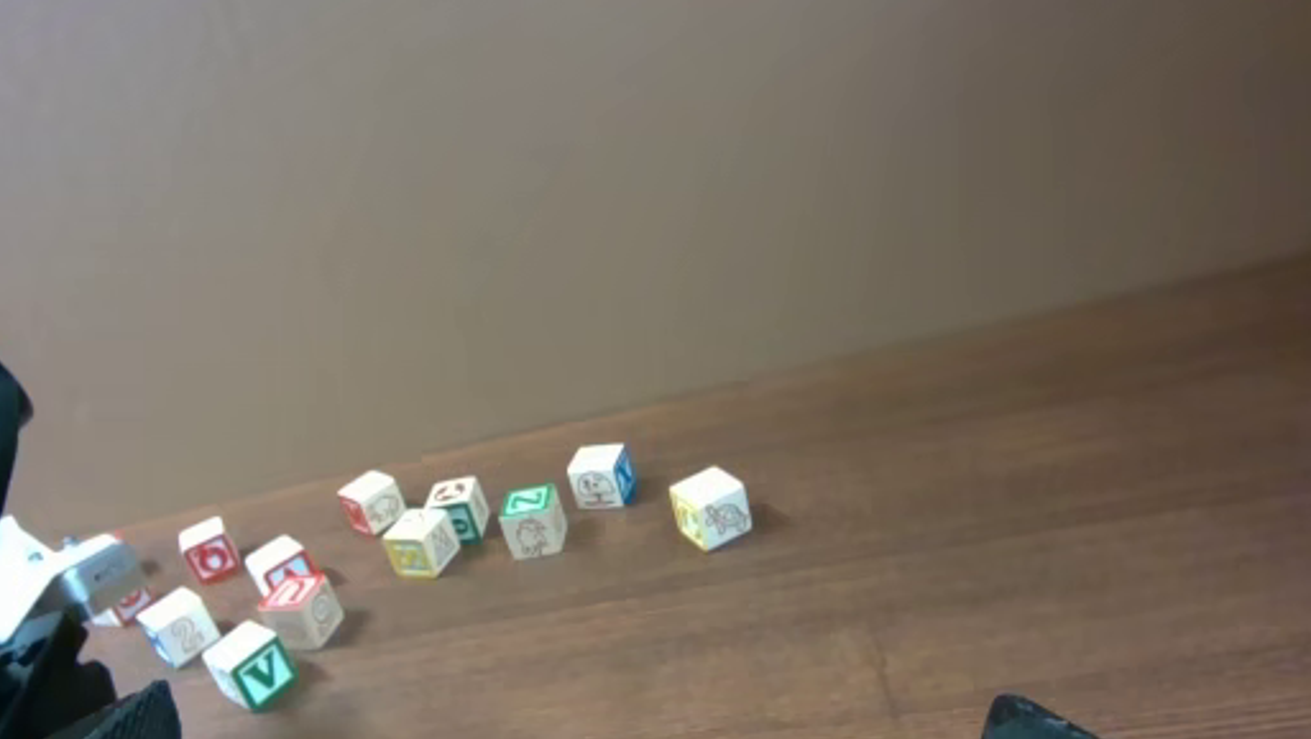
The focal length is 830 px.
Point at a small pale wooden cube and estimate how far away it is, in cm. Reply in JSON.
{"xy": [180, 625], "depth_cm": 47.5}
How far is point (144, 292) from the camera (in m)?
0.612
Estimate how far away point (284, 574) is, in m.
0.500
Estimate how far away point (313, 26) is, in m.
0.527
